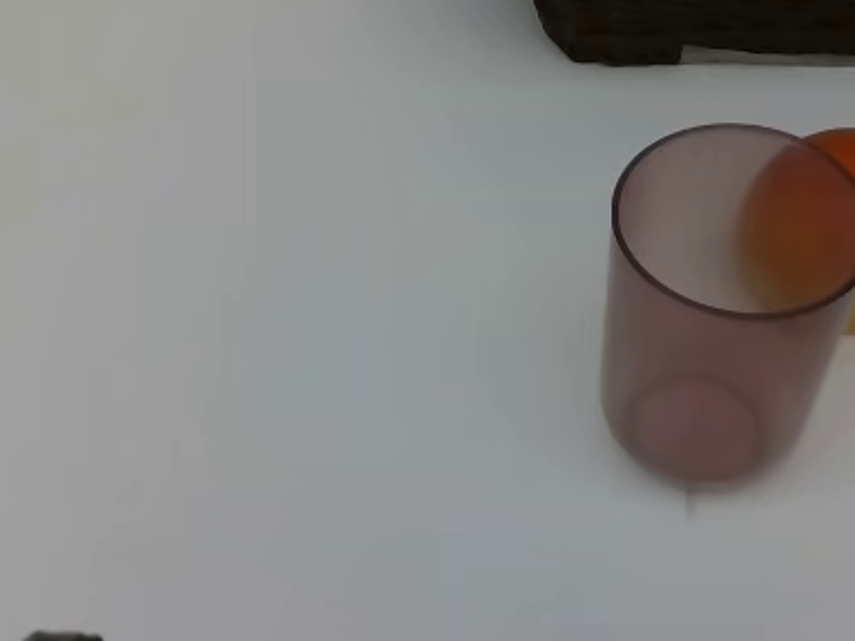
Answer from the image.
Which side edge of the image is the mauve cup close to, left or right? -> Right.
Which half of the picture would contain the mauve cup, left or right, after a flip that keeps the left and right edges where they are? -> Right.
